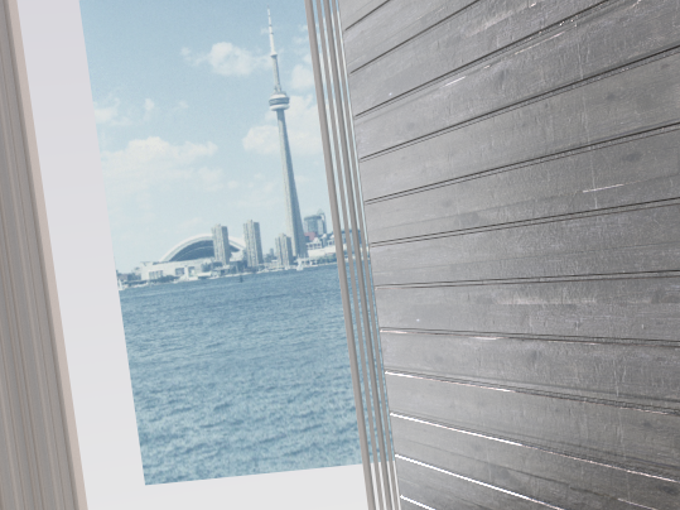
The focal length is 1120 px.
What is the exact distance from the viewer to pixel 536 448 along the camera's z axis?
249 centimetres

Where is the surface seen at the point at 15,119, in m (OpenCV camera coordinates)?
(-0.98, -0.41, 3.49)

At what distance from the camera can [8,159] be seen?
3.47m

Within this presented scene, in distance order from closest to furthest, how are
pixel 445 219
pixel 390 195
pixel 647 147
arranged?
1. pixel 647 147
2. pixel 445 219
3. pixel 390 195

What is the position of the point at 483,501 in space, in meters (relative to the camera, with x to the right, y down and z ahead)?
(0.36, 0.62, 2.79)

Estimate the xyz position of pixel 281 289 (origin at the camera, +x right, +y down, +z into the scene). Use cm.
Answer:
(-171, 104, 3344)

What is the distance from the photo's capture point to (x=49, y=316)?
11.4 ft

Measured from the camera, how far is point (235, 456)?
3381cm

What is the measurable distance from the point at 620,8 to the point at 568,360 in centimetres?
73

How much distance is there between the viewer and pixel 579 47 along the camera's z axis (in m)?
2.15

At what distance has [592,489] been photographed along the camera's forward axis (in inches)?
89.8

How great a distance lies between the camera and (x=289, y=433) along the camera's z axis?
33.5m

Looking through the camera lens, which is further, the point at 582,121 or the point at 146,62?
the point at 146,62

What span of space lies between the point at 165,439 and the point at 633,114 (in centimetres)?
3324

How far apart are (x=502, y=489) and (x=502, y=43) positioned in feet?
3.48

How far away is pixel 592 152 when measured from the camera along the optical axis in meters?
2.15

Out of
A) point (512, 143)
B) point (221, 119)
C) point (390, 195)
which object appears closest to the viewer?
point (512, 143)

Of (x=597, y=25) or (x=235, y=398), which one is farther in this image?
(x=235, y=398)

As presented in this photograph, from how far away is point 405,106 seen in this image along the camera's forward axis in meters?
2.97

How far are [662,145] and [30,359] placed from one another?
7.29 feet

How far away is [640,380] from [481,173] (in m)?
0.73

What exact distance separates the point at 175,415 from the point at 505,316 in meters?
32.3

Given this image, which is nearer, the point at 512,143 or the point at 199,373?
the point at 512,143
